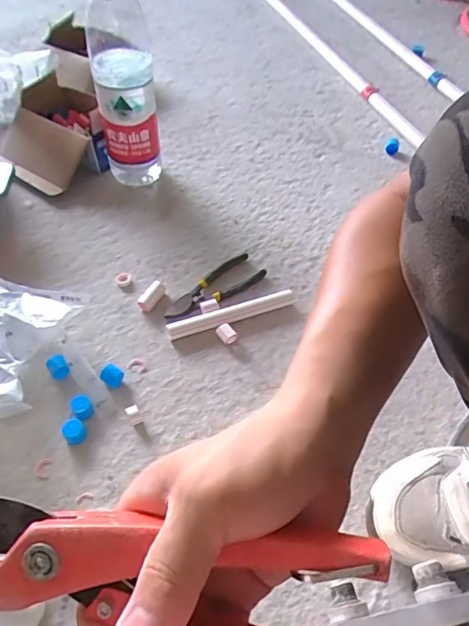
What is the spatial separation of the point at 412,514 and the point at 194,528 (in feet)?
1.096

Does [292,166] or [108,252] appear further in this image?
[292,166]

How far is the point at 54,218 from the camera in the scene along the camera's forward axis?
2.522ft

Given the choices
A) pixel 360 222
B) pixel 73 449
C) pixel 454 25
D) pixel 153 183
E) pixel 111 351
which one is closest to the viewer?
pixel 360 222

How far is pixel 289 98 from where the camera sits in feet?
3.345

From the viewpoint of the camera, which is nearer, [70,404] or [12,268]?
[70,404]

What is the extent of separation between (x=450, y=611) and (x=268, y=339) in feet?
1.154

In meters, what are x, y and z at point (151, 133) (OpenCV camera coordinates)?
(-0.133, -0.286, 0.766)

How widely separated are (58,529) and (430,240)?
20.5cm

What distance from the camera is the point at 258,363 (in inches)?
24.10

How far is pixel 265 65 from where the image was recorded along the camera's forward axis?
3.647 feet

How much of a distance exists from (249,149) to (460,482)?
2.200ft

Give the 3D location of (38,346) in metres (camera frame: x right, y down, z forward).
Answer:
(-0.243, 0.042, 0.597)

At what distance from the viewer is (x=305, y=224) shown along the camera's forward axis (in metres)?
0.782

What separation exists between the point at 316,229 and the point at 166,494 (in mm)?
616

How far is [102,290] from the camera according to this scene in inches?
26.86

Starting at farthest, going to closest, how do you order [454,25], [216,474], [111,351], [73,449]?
1. [454,25]
2. [111,351]
3. [73,449]
4. [216,474]

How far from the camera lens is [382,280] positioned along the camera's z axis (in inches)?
12.29

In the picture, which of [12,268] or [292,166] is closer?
[12,268]

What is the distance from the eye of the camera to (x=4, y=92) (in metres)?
0.791

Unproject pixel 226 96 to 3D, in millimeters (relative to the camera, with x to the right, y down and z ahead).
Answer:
(-16, -459, 1021)

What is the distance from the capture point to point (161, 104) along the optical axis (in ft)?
3.172

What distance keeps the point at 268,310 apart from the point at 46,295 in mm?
290
